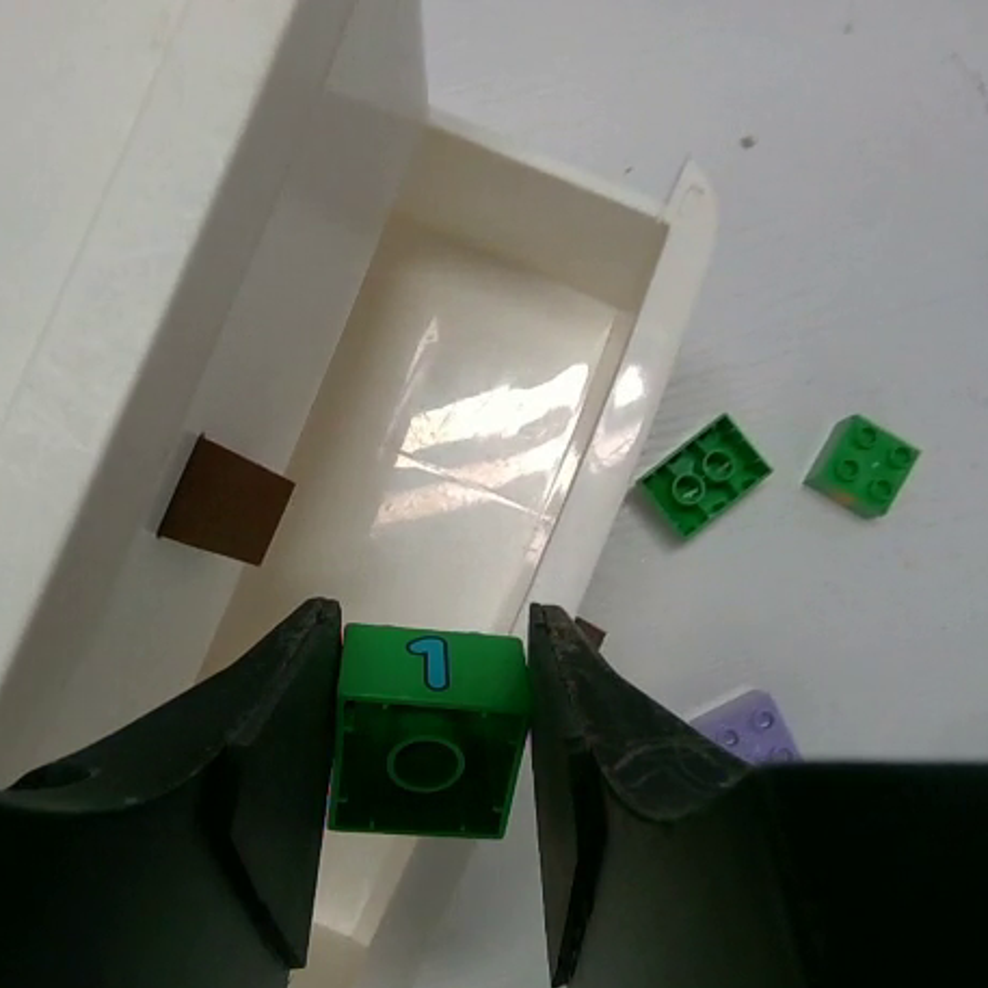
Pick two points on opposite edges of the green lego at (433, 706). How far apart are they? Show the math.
Physical span ~ 3.4 cm
Edge pixels: (425, 833), (439, 633)
Span in the image = sqrt((439 - 425)**2 + (833 - 633)**2) = 200 px
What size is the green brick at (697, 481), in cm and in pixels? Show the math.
Physical span ~ 4.5 cm
Edge pixels: (662, 511), (746, 443)
Span in the image = sqrt((746 - 662)**2 + (511 - 443)**2) = 108 px
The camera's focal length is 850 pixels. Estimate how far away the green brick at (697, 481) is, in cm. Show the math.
Depth = focal length * physical span / span in the image = 850 * 4.5 / 108 = 35.4 cm
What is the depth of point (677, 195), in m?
0.226
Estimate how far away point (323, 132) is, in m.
0.159
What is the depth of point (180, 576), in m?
0.174
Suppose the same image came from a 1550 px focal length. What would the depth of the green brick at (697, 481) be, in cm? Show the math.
Depth = focal length * physical span / span in the image = 1550 * 4.5 / 108 = 64.6 cm
